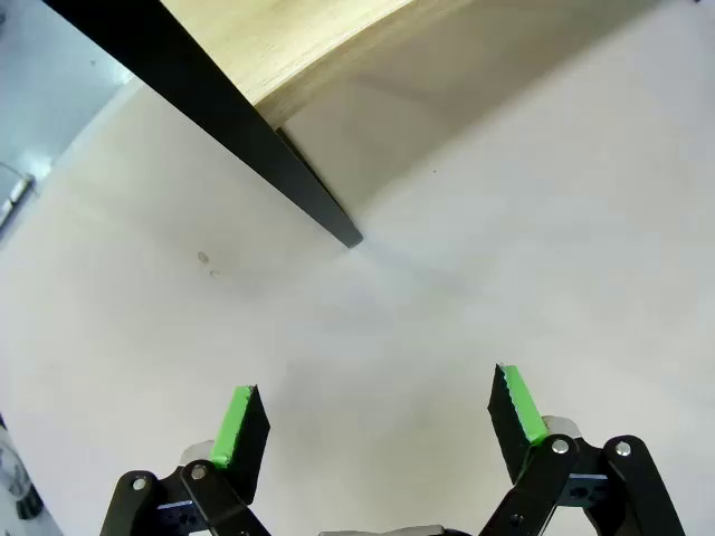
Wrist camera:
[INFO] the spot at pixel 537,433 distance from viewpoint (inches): 4
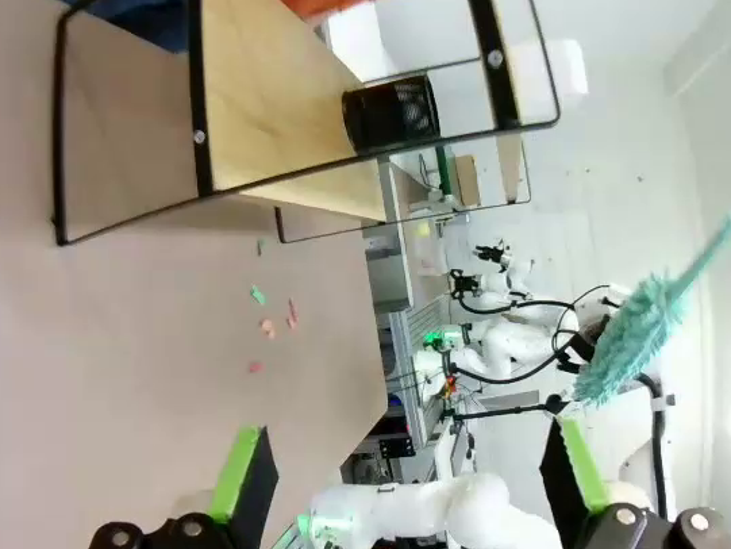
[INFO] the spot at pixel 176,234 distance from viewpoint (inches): 19
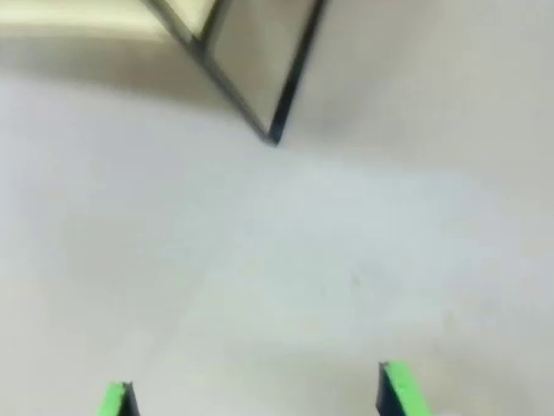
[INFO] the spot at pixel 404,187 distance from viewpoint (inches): 13
